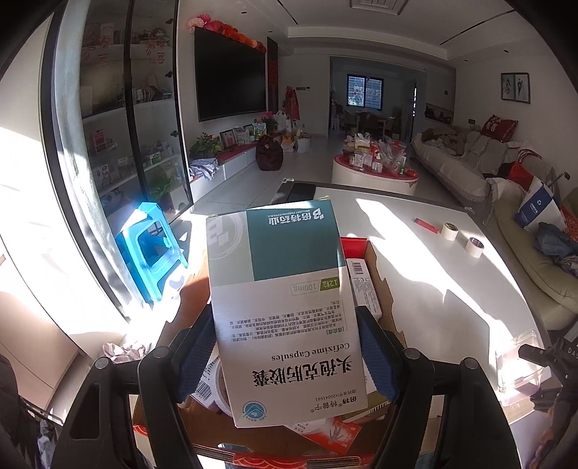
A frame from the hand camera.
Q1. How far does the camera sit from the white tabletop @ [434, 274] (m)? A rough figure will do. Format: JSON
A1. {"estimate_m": 0.38}

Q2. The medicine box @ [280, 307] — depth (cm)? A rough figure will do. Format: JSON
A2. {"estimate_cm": 11}

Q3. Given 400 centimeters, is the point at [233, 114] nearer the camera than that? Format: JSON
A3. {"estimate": true}

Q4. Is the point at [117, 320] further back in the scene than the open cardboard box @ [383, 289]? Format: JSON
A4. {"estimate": true}

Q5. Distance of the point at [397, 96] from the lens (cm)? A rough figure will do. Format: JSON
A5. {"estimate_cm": 425}

